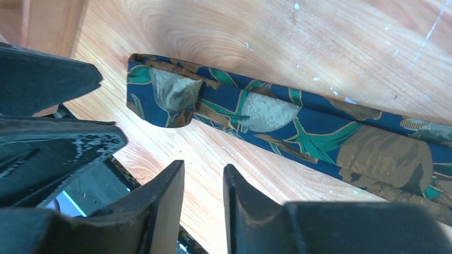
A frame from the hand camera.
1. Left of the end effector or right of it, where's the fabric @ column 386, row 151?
Right.
